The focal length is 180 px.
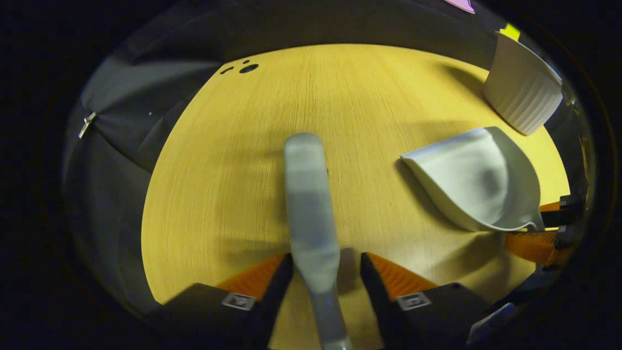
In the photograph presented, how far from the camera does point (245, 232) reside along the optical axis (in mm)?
173

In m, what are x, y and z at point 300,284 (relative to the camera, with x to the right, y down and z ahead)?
(-0.012, 0.115, 0.136)

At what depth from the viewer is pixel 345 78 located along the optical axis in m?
0.269

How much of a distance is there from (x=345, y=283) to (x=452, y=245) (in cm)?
12.6

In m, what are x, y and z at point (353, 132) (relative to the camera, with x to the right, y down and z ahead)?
(0.053, -0.062, 0.213)

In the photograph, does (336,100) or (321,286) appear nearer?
(321,286)

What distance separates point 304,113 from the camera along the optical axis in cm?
23.9

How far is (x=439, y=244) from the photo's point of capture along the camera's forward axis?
13.7cm

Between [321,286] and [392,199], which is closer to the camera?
[321,286]

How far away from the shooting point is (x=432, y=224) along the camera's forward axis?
0.149 meters

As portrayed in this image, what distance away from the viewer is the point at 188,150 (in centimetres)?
24.5

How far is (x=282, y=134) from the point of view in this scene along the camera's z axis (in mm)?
226

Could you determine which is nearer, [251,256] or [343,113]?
[251,256]

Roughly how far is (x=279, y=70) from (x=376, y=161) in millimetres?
306

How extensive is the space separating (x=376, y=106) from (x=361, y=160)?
0.356 ft

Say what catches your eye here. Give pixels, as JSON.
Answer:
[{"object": "broom", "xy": [309, 207]}]

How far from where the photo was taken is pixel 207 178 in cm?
21.3

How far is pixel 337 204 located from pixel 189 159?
0.238 m
